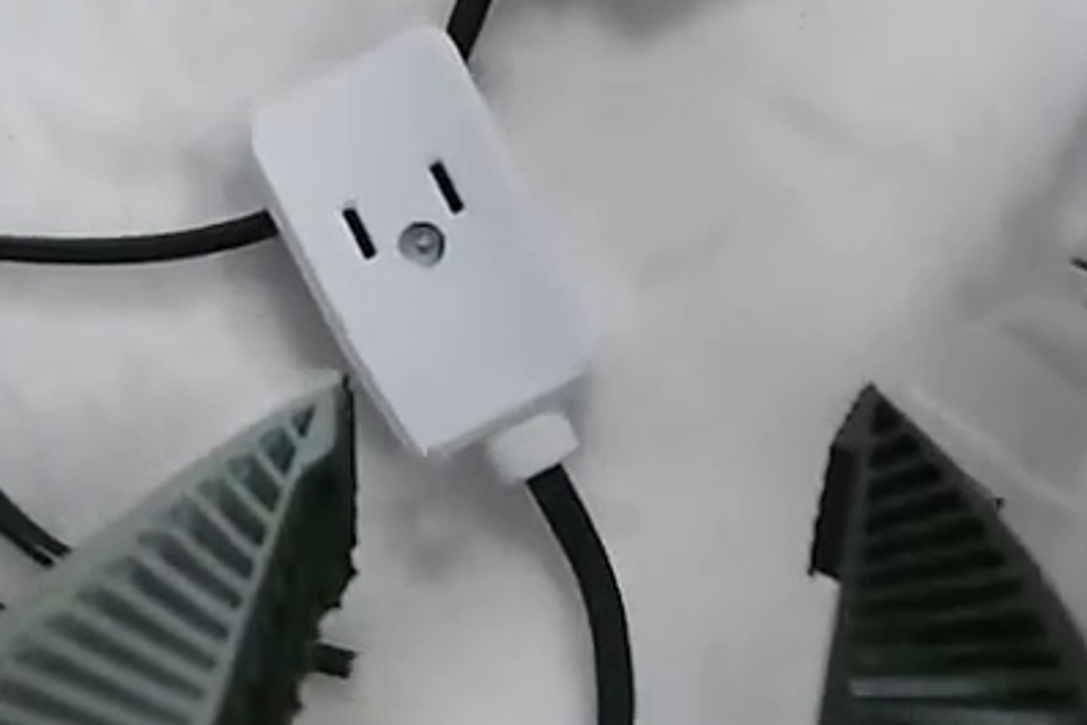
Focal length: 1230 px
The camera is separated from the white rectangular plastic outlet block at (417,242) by 15 centimeters.
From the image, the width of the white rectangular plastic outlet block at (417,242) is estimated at 3 centimeters.
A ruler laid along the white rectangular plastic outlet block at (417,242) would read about 5 centimeters.
